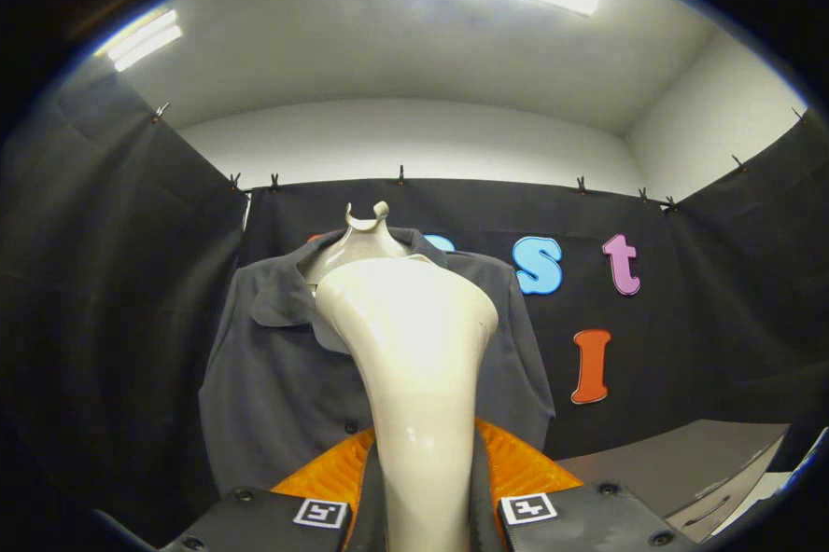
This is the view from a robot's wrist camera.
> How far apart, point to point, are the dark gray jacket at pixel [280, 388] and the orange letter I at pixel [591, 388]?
About 42.3 inches.
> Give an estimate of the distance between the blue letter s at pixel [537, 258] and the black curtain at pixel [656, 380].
About 31.8 inches.
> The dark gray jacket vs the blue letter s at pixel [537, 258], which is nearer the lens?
The dark gray jacket.
